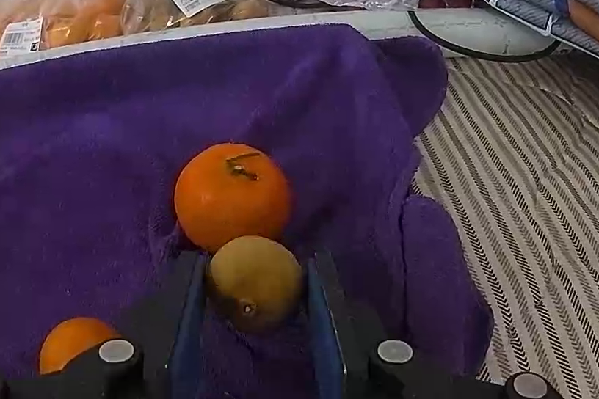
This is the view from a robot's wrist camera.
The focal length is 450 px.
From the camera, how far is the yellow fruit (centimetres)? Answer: 10.8 centimetres
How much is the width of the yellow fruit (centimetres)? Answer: 2.0 centimetres
